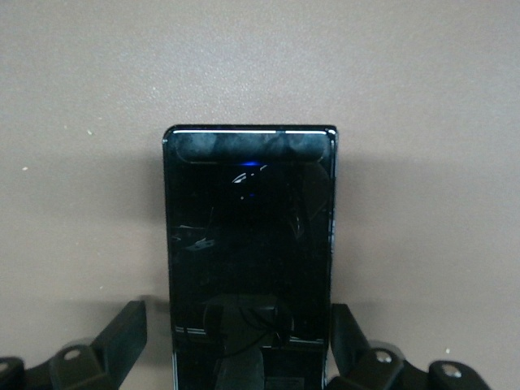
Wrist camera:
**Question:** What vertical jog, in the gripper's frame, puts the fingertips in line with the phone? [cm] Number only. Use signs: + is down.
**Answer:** -3.8

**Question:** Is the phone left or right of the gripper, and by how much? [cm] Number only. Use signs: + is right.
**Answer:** 0.6

